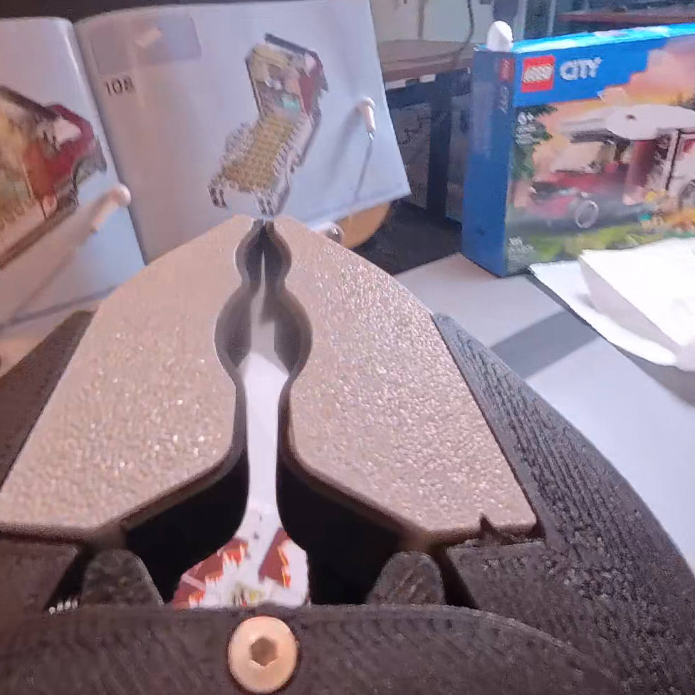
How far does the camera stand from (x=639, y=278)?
0.543m

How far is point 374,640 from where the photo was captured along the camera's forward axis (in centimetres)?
5.6

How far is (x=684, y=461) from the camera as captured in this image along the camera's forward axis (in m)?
0.415

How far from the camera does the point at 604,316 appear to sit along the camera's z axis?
0.550 m

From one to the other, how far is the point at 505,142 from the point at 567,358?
8.25 inches

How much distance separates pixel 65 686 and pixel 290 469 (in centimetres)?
3.2

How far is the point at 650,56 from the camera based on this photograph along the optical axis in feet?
1.755

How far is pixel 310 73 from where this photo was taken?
315mm

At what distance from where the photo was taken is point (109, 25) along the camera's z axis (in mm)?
232

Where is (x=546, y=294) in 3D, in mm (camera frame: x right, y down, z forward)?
(189, -58, 591)

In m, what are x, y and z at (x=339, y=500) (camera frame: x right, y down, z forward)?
(-0.002, 0.017, 0.071)

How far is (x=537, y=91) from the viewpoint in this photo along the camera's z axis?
0.524 m

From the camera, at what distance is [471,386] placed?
8.8 cm

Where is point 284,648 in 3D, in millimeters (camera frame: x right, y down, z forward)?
(-6, 26, 55)
